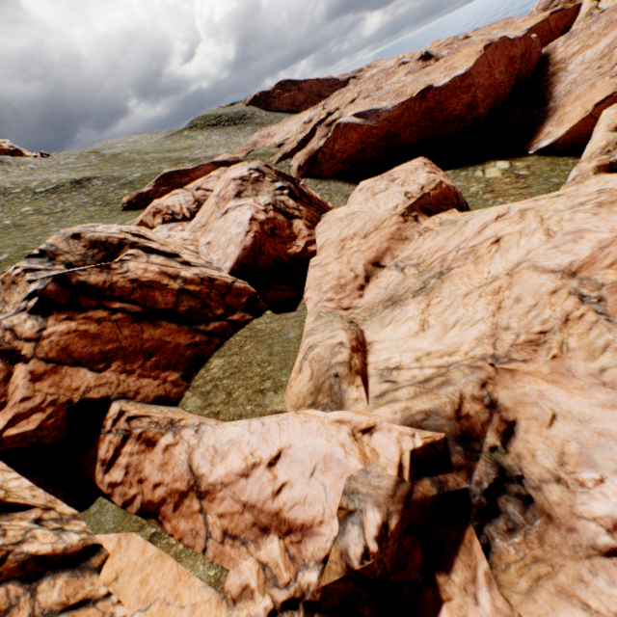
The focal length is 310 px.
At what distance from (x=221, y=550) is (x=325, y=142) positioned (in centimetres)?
3882

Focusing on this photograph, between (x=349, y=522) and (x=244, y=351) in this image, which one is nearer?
(x=349, y=522)

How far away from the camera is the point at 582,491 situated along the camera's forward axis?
885cm

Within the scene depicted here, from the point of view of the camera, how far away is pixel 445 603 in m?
8.20

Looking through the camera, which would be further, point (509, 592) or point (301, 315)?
point (301, 315)

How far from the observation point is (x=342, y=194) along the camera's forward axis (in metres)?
33.9

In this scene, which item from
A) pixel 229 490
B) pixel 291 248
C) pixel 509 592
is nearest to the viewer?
pixel 509 592

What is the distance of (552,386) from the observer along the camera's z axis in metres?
10.6

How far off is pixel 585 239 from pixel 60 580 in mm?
20978

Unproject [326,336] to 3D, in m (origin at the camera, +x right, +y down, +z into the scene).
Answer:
(0.86, 1.36, 14.80)

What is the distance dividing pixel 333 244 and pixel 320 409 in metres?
13.1

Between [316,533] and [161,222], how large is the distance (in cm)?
2955

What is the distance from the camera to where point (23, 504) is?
35.4 feet

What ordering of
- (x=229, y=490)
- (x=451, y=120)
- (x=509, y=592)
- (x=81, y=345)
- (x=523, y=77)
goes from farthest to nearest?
(x=523, y=77)
(x=451, y=120)
(x=81, y=345)
(x=229, y=490)
(x=509, y=592)

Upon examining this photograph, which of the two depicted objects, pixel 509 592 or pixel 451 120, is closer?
pixel 509 592

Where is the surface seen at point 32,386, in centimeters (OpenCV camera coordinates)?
(-1175, 330, 1312)

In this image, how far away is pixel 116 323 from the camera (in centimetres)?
1564

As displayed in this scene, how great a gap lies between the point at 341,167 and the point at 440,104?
44.5ft

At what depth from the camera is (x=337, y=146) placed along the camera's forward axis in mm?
36219

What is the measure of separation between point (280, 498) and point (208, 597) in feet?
11.5

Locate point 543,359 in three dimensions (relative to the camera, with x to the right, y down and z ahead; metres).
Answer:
(8.52, 1.84, 11.20)

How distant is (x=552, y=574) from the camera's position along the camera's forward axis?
8.19 m

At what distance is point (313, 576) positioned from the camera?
870cm
